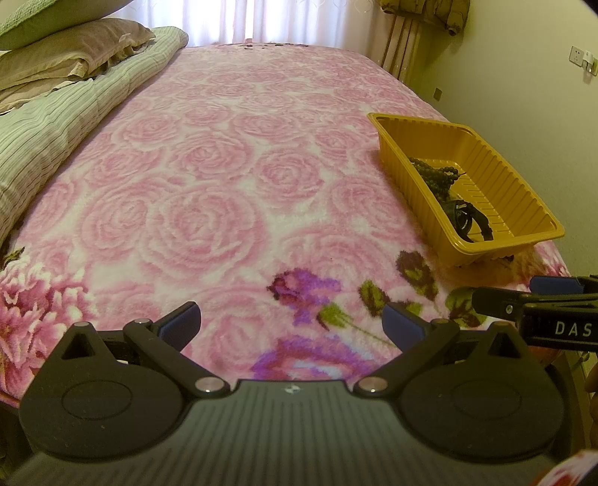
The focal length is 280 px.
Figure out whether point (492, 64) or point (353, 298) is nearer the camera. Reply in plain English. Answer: Looks like point (353, 298).
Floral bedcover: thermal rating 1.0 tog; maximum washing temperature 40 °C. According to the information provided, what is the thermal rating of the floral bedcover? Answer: The thermal rating of the floral bedcover is 1.0 tog.
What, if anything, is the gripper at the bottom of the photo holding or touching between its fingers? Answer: The gripper is not holding anything between its fingers.
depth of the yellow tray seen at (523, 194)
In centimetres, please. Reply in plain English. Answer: I'd say 29.0cm.
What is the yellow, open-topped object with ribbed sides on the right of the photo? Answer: A plastic tray
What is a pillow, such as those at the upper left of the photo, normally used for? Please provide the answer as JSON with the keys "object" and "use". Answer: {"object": "pillow", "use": "supporting the head while resting or sleeping"}
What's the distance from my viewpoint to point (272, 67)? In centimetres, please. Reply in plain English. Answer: 82.3cm.
